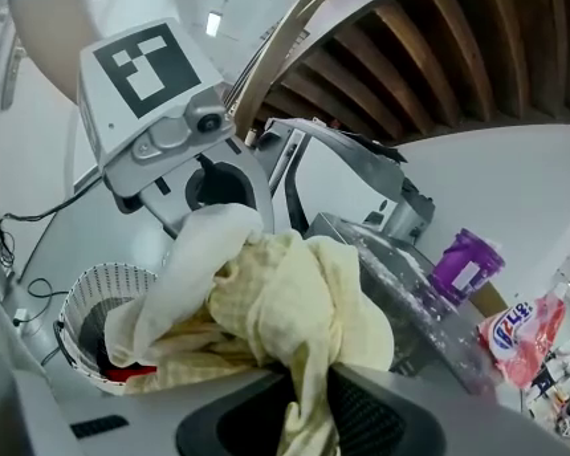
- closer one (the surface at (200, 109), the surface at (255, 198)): the surface at (200, 109)
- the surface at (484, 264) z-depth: 35.6 cm
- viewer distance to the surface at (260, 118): 185.0 cm
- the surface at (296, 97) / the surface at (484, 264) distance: 180.9 cm
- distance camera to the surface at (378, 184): 68.3 cm
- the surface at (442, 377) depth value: 16.4 cm
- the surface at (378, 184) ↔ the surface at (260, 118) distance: 156.4 cm
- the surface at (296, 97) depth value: 163.7 cm
